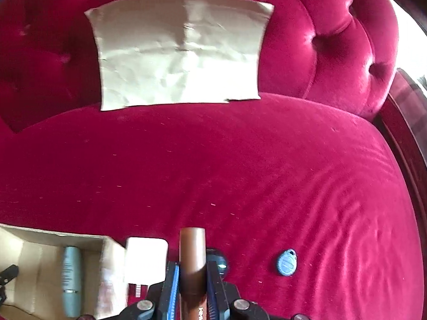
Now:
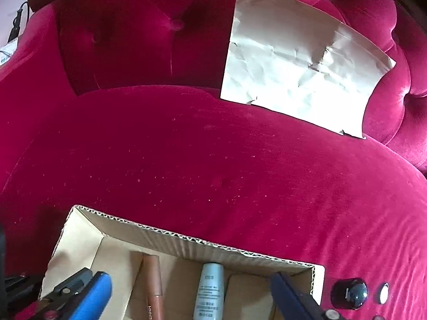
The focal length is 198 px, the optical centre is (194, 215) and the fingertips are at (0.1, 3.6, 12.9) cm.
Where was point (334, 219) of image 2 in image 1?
[194, 190]
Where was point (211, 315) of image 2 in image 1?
[68, 284]
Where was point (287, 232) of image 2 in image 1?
[137, 212]
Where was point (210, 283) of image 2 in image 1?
[66, 261]
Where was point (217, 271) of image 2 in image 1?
[71, 252]
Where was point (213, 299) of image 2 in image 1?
[68, 272]
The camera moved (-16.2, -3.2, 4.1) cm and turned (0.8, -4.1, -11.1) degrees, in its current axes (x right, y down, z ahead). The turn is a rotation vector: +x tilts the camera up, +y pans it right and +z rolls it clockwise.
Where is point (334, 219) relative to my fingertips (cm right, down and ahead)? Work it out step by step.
Match in image 1: (194, 190)
Lens distortion: too large to triangulate
Estimated depth ≈ 21.3 cm
Right of the camera ≈ 18.7 cm
Down from the camera ≈ 0.5 cm
From the fingertips = (right, down, depth) - fingertips = (18.7, 0.5, 21.3) - (0.1, 3.6, 12.9) = (18.6, -3.1, 8.4) cm
Would the fingertips close on that exact spot? no
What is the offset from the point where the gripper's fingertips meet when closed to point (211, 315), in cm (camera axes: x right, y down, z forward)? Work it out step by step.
Match in image 1: (68, 284)
Lens distortion: too large to triangulate
Estimated depth ≈ 15.5 cm
Right of the camera ≈ 1.5 cm
Down from the camera ≈ 8.6 cm
From the fingertips = (right, down, depth) - fingertips = (1.5, 8.6, 15.5) - (0.1, 3.6, 12.9) = (1.4, 5.0, 2.6) cm
Would the fingertips close on that exact spot? no
